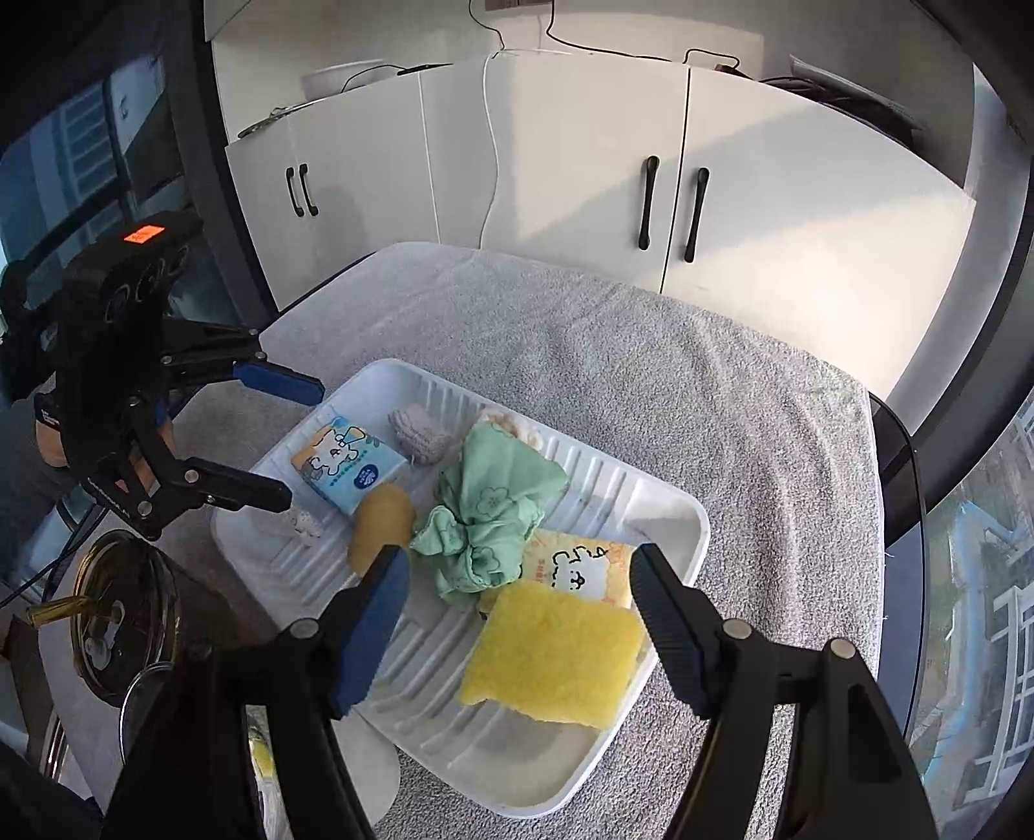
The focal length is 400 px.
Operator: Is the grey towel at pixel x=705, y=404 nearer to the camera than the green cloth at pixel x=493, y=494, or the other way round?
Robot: the green cloth
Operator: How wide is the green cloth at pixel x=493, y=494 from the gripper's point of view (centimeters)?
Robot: 4.3 centimeters
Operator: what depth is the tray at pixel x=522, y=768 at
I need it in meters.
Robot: 0.148 meters
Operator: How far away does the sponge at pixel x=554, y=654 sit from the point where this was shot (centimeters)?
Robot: 14.4 centimeters
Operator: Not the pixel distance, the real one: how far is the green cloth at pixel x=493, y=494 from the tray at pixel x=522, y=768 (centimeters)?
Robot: 14.0 centimeters
